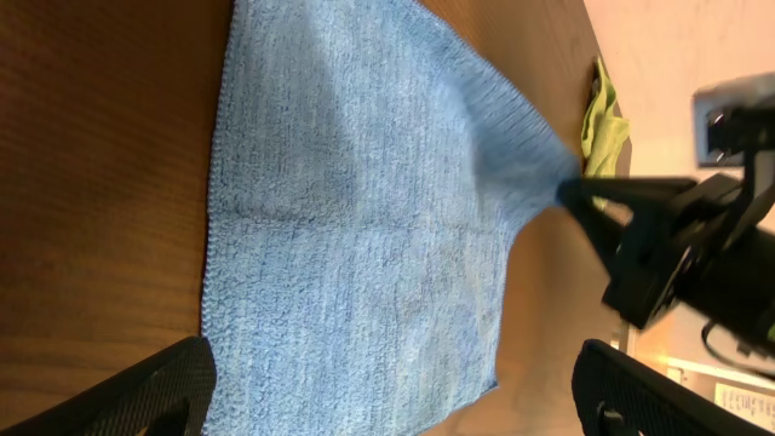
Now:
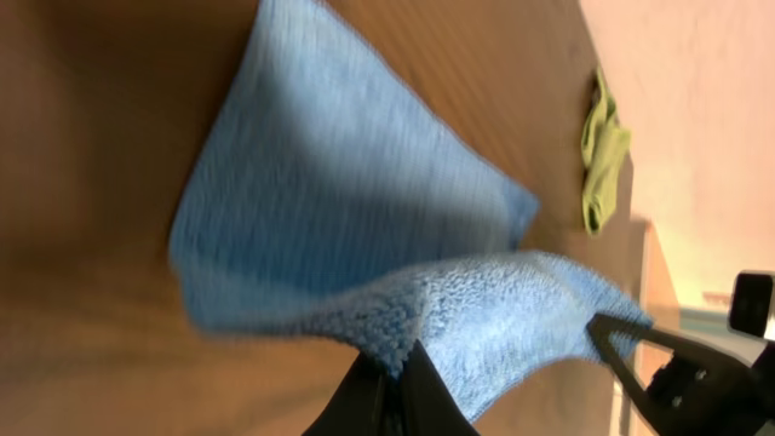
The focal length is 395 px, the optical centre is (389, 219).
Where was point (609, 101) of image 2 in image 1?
[609, 90]
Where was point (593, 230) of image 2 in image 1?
hidden
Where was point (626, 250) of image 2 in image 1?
hidden
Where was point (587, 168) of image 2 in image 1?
[587, 158]
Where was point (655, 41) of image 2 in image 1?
[656, 29]
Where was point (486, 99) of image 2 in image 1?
hidden
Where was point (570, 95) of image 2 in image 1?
[572, 89]
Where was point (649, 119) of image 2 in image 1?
[648, 101]
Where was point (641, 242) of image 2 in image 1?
hidden
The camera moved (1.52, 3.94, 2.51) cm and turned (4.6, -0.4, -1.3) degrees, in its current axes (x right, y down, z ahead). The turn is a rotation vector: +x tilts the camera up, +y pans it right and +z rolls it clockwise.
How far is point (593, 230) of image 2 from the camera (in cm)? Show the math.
In image 1: hidden, so can't triangulate
Depth ≈ 62.1 cm
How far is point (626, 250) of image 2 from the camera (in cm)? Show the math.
In image 1: hidden, so can't triangulate
Depth ≈ 93.9 cm
